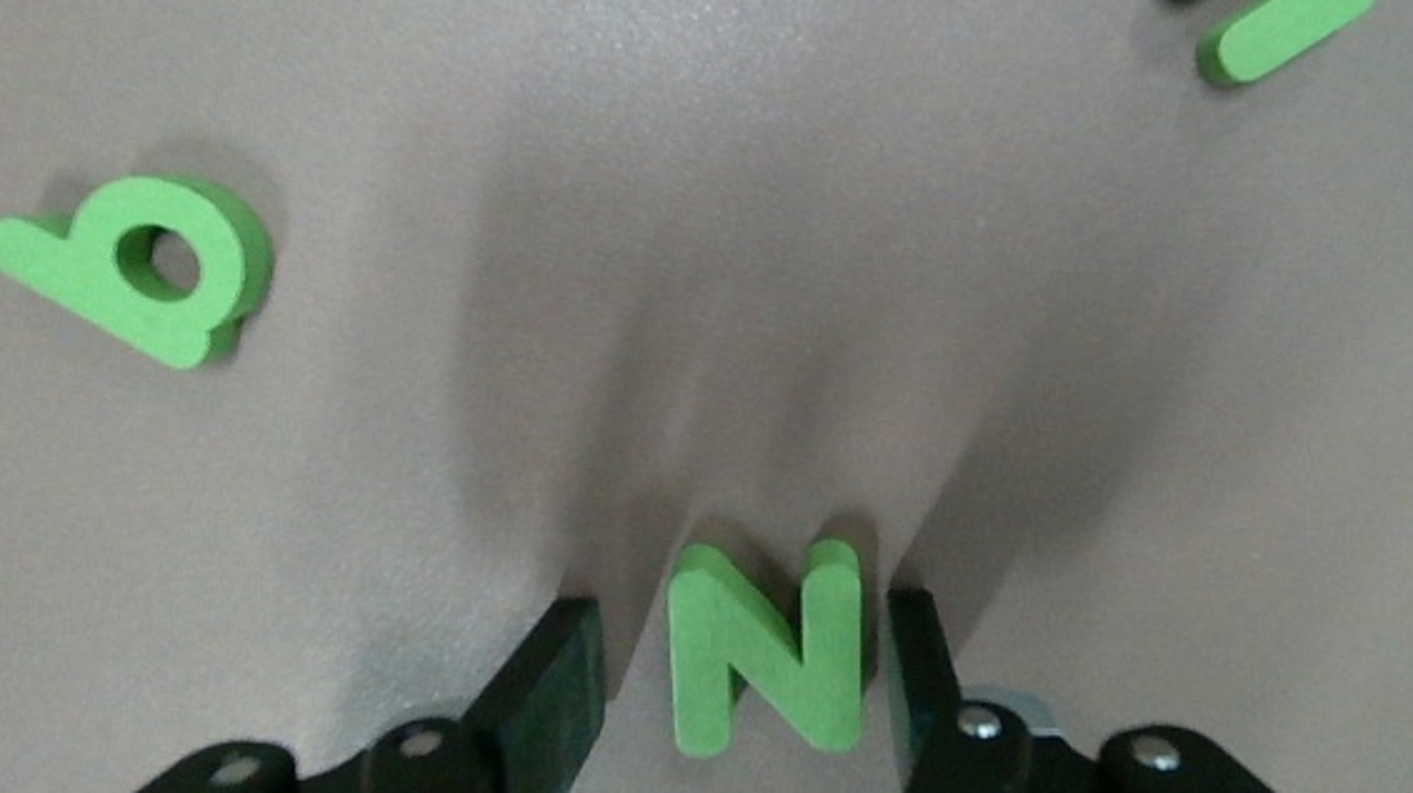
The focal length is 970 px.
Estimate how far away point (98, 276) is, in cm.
13.3
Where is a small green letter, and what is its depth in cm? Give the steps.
Position in the image: (86, 261)
Opposite edges: (94, 325), (176, 178)
Size in pixels = √((176 − 94)² + (325 − 178)²) = 168 px
Real size ≈ 2.4 cm
Distance from the camera = focal length × real size / size in pixels = 970 × 2.4 / 168 = 13.9 cm
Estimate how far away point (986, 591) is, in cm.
15.3
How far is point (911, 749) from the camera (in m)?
0.123
